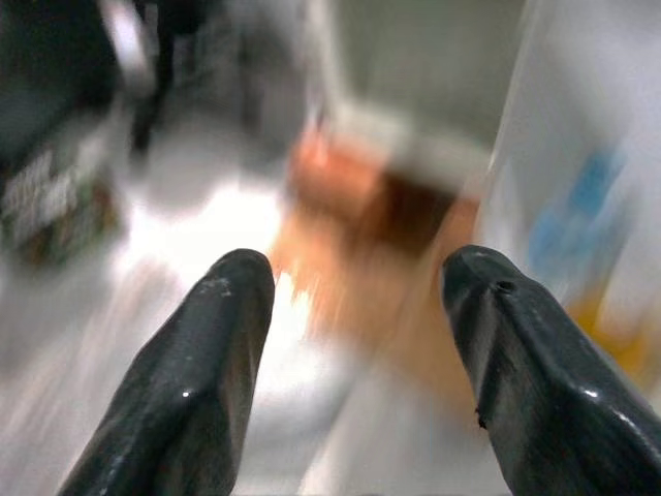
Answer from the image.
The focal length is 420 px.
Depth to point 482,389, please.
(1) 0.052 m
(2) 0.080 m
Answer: 2
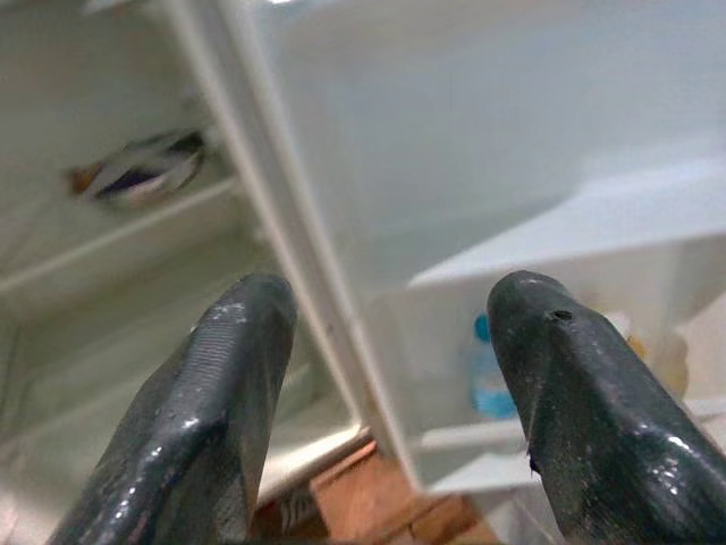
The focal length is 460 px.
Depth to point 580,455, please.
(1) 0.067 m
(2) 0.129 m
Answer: 1
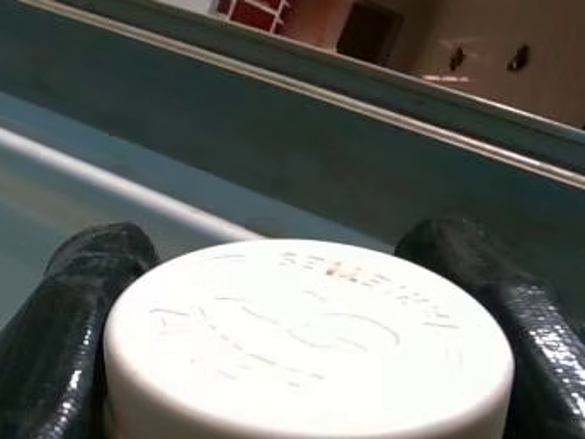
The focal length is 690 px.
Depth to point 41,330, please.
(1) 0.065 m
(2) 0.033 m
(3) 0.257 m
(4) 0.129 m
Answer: 1
